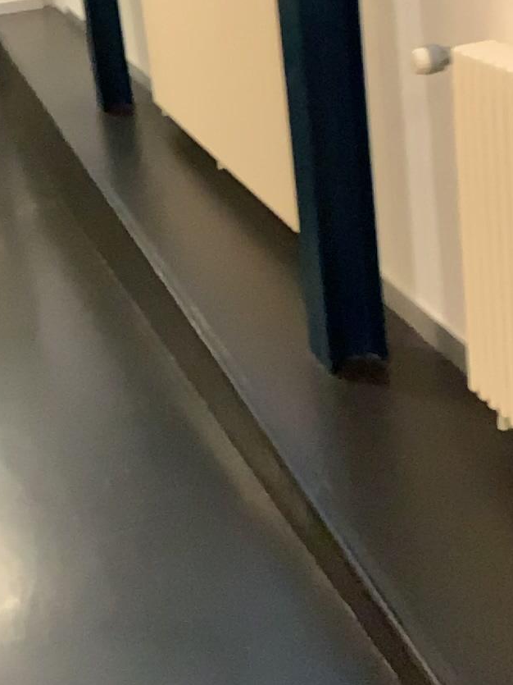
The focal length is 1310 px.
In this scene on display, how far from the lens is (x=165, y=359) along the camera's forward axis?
13.3 feet

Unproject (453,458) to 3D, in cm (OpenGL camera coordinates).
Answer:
(41, -24, -279)

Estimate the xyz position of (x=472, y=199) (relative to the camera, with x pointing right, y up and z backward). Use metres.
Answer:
(0.41, 0.27, -2.51)

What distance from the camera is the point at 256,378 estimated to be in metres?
3.25

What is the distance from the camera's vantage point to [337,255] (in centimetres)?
316

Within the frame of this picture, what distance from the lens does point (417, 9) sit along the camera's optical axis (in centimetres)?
289

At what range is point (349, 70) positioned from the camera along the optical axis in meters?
3.02

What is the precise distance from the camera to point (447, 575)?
243cm

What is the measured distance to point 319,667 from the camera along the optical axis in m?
2.43

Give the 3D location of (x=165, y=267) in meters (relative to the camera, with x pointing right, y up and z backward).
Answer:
(-0.29, 0.24, -4.17)

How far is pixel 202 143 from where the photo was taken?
4.73m

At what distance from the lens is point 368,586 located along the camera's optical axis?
2.45 metres
